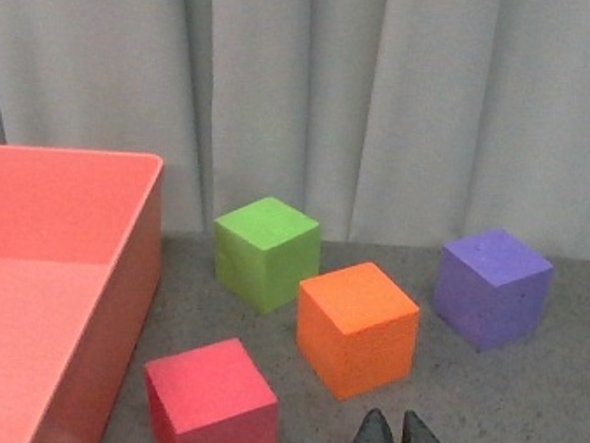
Is pixel (562, 426) further away from the camera than pixel (202, 256)? Answer yes or no.
No
Checking: how far is pixel (314, 37) from my camera right now (cm)? Number only.
57.2
how far pixel (314, 37) from pixel (368, 188)
Report lengths in cm. Number only.
13.1
Does the gap between the lens and pixel (182, 232) exceed 100 centimetres? Answer yes or no.
No
Need depth of pixel (368, 188) from the camera. Report lengths in cm. Number only.
61.0
